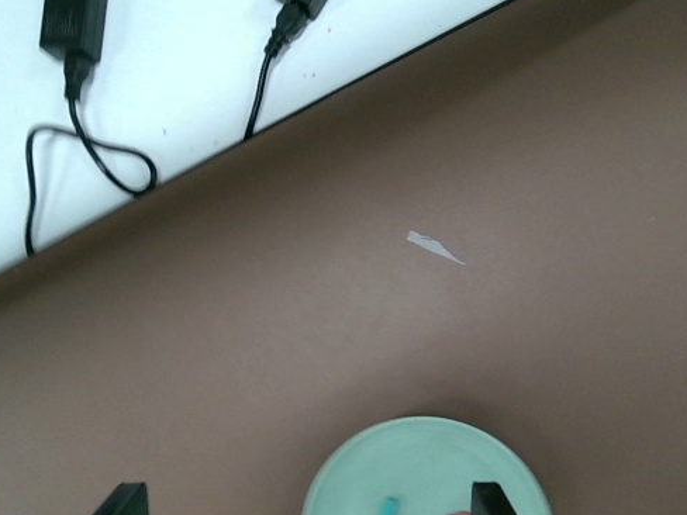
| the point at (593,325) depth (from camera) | 446 mm. |
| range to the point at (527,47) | 482 mm. |
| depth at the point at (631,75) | 469 mm. |
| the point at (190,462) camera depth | 469 mm. |
